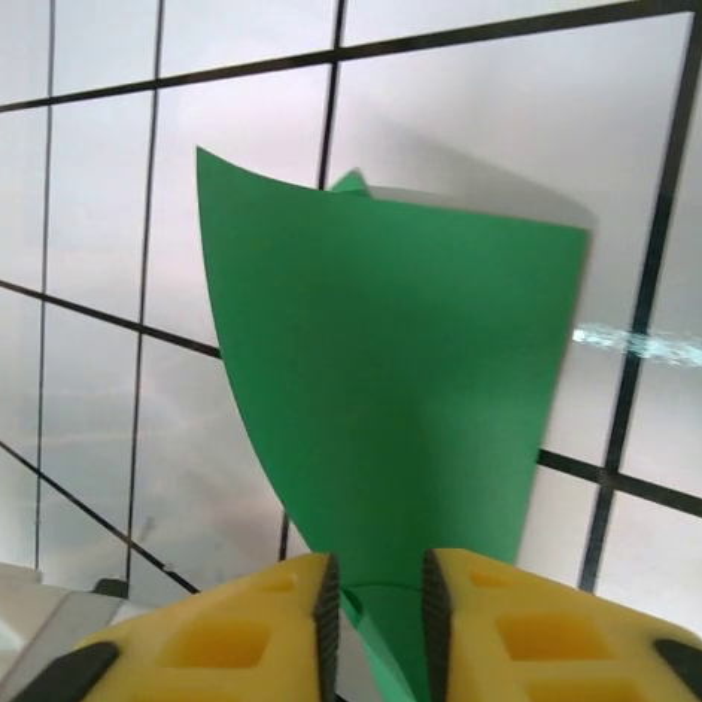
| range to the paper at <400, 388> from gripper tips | 6.8 cm |
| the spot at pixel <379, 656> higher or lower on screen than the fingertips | lower |
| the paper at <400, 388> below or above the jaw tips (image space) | above |
